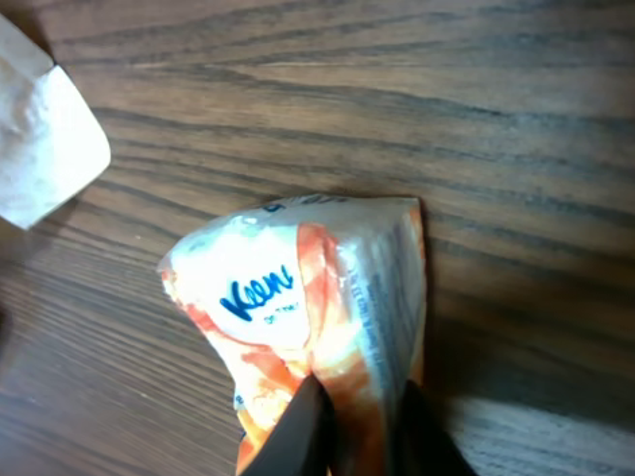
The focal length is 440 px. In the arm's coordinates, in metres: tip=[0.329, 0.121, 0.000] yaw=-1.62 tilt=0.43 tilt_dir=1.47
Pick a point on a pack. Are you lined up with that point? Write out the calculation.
Pack: pixel (310, 297)
Where the gripper would land: (391, 371)
Gap right in the picture: about -0.005 m
Gap up in the picture: about 0.032 m
Picture right, in the arm's axes = (cos(yaw), sin(yaw)) = (cos(-1.62), sin(-1.62)) = (-0.049, -0.999)
Picture up, in the arm's axes = (-sin(yaw), cos(yaw)) = (0.999, -0.049)
Move = gap right * picture right + gap up * picture up = -0.005 * (-0.049, -0.999) + 0.032 * (0.999, -0.049) = (0.032, 0.003) m
Target = tip + move = (0.329, 0.121) + (0.032, 0.003) = (0.361, 0.124) m
Distance to move = sqrt(0.032^2 + 0.003^2) = 0.032 m
Lined up (within 0.02 m)? 0.032 >= 0.02, so no
